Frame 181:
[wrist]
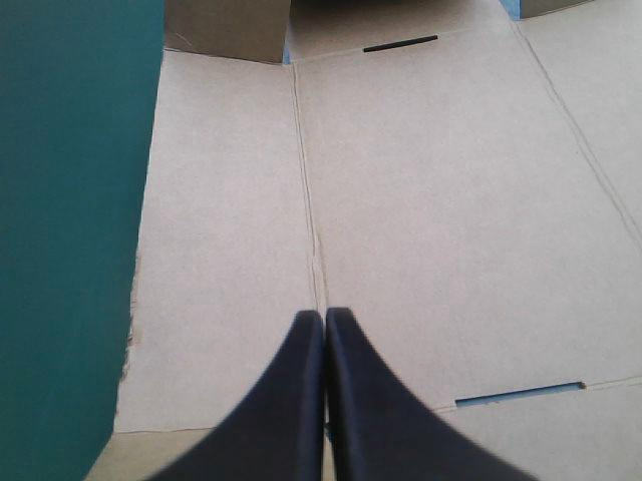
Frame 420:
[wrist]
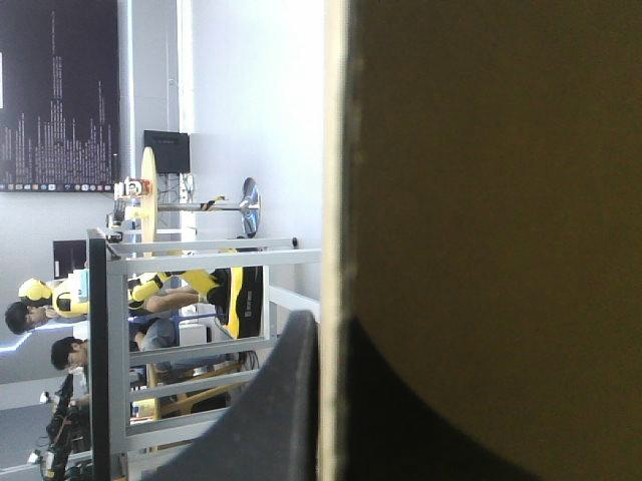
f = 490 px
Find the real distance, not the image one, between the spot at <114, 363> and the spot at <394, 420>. about 180 cm
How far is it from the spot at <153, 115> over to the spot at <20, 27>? about 153 cm
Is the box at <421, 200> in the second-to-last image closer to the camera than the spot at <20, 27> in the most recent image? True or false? true
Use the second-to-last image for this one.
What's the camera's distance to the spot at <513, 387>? about 23 cm
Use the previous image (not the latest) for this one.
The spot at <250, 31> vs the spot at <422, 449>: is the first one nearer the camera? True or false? false
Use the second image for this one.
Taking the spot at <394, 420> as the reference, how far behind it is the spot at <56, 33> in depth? about 526 cm
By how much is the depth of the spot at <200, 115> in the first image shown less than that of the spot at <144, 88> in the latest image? 537 cm
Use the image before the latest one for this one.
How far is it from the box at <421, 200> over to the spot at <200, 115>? about 17 cm
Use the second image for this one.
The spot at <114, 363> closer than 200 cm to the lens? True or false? true
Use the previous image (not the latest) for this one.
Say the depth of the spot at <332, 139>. about 33 cm
